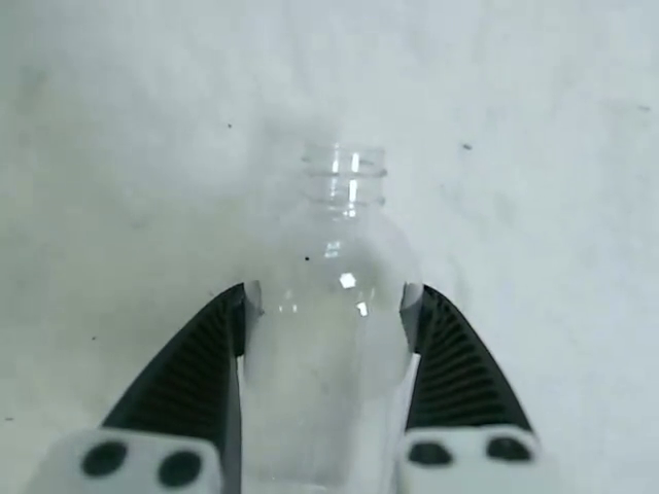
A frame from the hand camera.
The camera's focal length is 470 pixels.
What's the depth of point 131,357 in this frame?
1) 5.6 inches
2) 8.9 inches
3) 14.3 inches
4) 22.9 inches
1
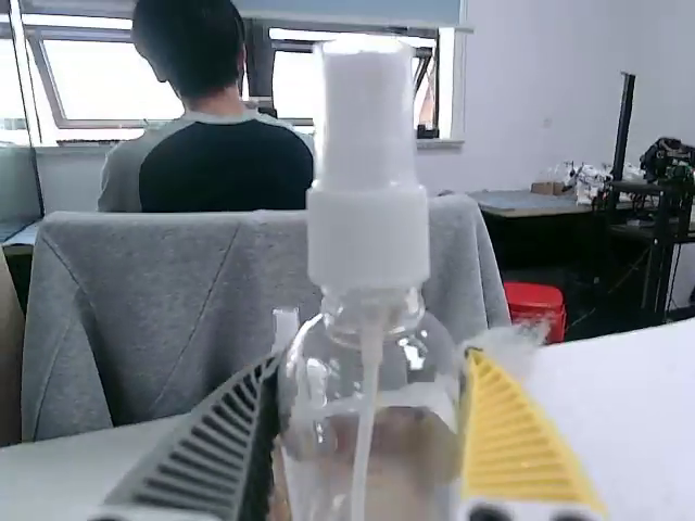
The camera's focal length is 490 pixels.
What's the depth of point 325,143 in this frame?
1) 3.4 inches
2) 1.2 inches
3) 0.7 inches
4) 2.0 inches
1
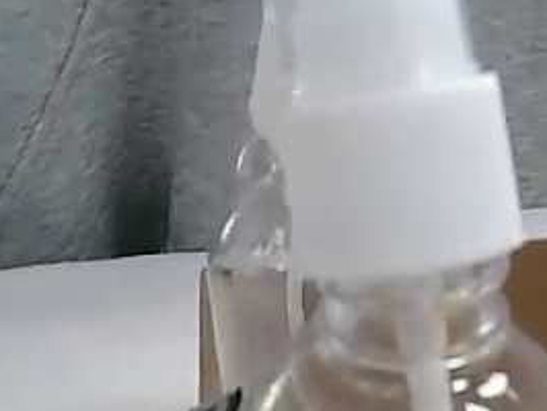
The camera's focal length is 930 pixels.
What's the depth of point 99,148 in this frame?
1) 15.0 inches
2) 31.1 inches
1
